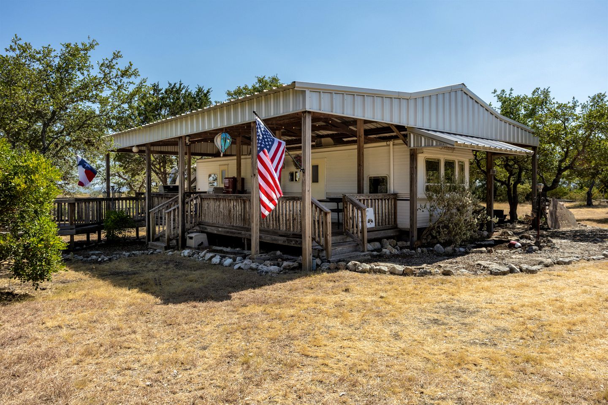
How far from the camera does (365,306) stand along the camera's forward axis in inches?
222

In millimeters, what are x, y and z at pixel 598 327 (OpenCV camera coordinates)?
(3420, 1451, 4629)

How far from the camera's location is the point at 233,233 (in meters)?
10.8

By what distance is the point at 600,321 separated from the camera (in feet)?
15.8

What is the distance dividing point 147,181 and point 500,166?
14.8 m

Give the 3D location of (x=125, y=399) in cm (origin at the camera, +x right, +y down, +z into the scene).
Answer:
(-143, 158, 318)

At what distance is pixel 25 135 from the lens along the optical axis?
12.1m

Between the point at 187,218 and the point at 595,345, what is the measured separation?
34.7ft

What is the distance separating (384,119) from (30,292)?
7.80 metres

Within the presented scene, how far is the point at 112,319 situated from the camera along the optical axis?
526cm

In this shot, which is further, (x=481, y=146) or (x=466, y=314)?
(x=481, y=146)

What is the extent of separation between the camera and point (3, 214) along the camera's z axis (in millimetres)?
6270

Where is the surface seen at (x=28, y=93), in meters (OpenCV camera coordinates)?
(-8.02, -3.16, 11.57)

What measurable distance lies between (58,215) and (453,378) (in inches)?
494

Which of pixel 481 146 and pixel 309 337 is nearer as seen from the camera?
pixel 309 337

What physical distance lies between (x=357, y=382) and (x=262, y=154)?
4887 millimetres

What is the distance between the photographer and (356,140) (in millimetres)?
13219

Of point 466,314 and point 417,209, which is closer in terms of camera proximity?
point 466,314

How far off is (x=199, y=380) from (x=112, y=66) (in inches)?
550

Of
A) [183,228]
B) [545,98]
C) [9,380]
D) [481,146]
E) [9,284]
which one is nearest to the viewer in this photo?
[9,380]

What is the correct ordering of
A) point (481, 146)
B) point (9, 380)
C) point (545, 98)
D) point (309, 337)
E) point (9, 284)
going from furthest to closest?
point (545, 98)
point (481, 146)
point (9, 284)
point (309, 337)
point (9, 380)

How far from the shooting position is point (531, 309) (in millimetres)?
5359

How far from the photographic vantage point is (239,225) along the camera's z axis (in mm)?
10812
